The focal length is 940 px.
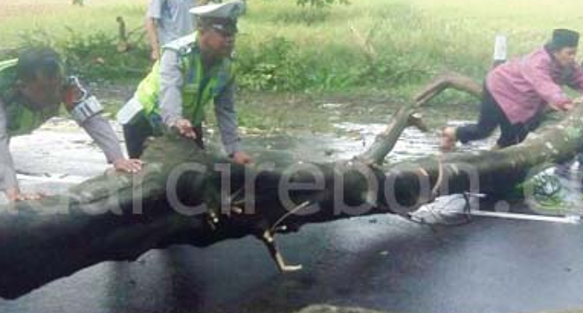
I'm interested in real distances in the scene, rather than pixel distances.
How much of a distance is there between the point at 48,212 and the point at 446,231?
3273mm

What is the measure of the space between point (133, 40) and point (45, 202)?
13.5 meters

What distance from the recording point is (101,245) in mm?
4127

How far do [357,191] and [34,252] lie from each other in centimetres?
205

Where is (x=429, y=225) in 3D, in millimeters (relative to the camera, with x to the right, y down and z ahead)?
(957, 476, 6534)

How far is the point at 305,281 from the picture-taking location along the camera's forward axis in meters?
5.22

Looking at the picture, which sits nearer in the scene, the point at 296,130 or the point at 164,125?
the point at 164,125

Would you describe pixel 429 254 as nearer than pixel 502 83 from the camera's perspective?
Yes

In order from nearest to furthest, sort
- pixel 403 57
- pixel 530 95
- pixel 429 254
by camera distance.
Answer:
pixel 429 254
pixel 530 95
pixel 403 57

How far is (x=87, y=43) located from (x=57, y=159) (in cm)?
854

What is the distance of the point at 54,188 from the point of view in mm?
7578

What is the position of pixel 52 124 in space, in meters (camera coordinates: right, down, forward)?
(-2.86, -0.38, 11.25)

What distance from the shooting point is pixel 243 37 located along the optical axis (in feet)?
57.7

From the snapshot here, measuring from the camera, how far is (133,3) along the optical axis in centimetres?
2944

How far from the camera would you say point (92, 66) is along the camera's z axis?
1537cm

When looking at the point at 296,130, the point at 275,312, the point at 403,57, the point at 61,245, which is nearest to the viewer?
the point at 61,245

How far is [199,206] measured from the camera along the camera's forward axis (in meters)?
4.47

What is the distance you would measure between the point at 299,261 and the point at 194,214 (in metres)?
1.30

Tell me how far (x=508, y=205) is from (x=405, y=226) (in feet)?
3.50

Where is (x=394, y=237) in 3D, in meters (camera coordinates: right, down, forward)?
(0.68, 0.53, 6.21)

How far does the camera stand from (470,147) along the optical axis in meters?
9.59

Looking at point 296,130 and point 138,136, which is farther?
point 296,130

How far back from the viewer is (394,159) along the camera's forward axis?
28.4 feet
